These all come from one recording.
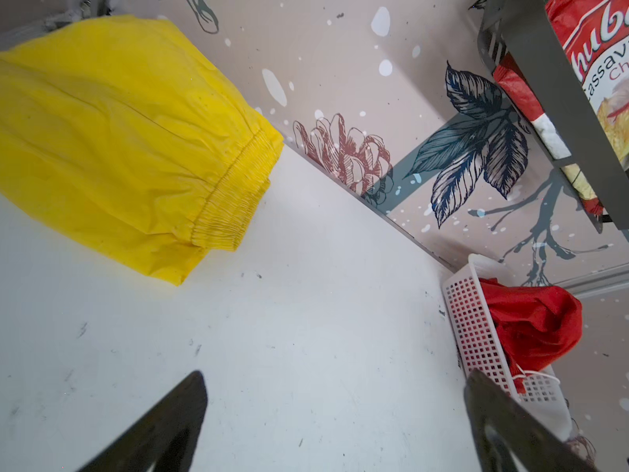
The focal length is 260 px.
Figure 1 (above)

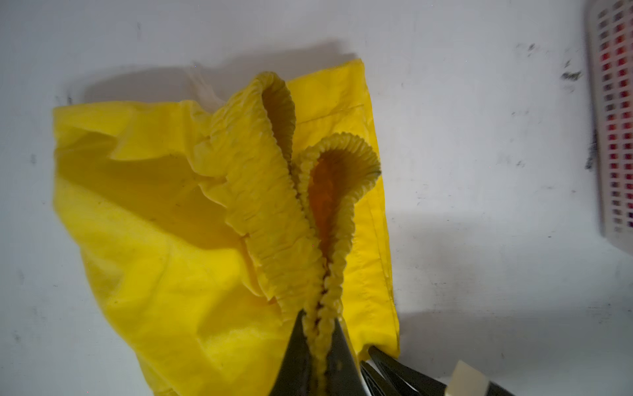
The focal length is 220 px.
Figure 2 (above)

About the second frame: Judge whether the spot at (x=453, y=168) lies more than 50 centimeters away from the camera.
nope

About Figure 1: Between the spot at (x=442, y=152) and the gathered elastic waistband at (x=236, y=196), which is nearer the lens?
The gathered elastic waistband at (x=236, y=196) is in front.

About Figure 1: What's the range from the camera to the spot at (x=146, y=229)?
29.7 centimeters from the camera.

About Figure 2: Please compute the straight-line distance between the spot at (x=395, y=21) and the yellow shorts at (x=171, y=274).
It's about 31.1 centimeters.

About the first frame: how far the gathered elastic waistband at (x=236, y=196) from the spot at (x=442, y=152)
About 41.9 centimeters.

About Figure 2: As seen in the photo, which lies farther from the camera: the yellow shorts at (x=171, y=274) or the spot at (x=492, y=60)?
The more distant is the spot at (x=492, y=60).

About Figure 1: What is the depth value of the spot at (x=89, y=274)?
27.0 centimeters or so.

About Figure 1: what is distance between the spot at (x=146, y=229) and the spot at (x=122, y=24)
Just about 25.0 centimeters.

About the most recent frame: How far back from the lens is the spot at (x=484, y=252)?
That's 26.9 centimeters.

